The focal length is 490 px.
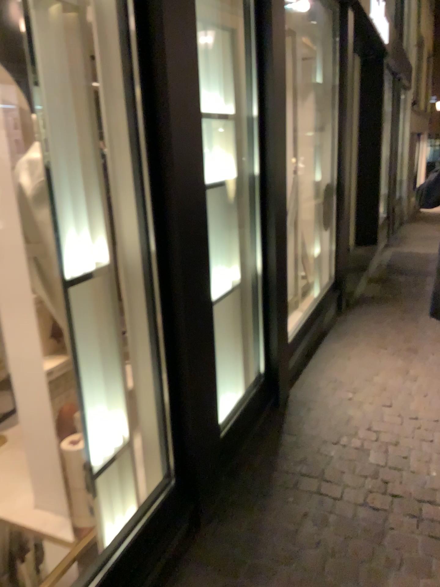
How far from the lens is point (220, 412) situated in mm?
2461

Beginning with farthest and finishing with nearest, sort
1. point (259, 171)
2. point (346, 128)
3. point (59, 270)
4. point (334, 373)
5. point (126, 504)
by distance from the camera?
point (346, 128) > point (334, 373) > point (259, 171) > point (126, 504) > point (59, 270)

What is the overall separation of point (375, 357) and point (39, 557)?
2.54m

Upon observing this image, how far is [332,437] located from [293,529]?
28.4 inches

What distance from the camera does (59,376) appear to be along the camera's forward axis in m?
2.12

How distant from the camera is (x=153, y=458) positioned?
1.87m

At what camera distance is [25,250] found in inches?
79.6

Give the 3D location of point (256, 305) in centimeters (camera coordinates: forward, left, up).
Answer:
(265, -20, -10)

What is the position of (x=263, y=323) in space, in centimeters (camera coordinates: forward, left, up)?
(268, -24, -20)

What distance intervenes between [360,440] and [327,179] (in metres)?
2.59

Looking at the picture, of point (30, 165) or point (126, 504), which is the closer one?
point (30, 165)

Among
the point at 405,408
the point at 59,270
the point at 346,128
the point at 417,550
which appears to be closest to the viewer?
the point at 59,270

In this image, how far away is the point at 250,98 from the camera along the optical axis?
234cm

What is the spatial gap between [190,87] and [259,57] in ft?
3.06

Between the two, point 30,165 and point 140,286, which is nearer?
point 140,286

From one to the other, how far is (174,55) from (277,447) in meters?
1.81

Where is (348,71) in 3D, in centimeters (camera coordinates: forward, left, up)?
(443, -116, 194)

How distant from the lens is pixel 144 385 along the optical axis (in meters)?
1.80

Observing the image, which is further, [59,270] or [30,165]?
[30,165]

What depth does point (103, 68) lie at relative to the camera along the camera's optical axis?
152 centimetres

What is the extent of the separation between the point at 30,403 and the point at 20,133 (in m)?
1.07

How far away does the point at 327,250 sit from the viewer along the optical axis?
457 centimetres

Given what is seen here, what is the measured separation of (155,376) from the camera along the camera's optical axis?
5.79 ft
